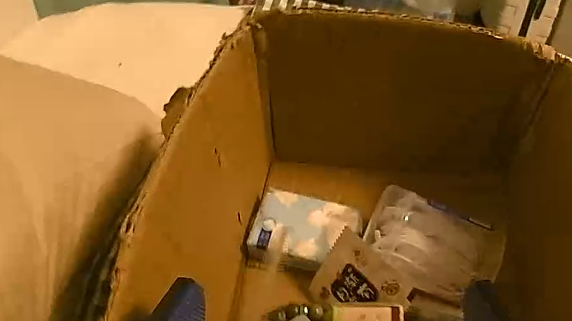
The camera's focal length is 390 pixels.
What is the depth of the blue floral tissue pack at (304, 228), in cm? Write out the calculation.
Real size ≈ 5.3 cm
Opposite edges: (296, 267), (312, 197)
Apparent size = √((312 - 296)² + (267 - 197)²) = 72 px
Distance from the camera = focal length · real size / apparent size = 390 · 5.3 / 72 = 28.7 cm
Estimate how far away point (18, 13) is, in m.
0.42
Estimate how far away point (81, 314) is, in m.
0.21
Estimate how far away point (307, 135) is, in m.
0.31
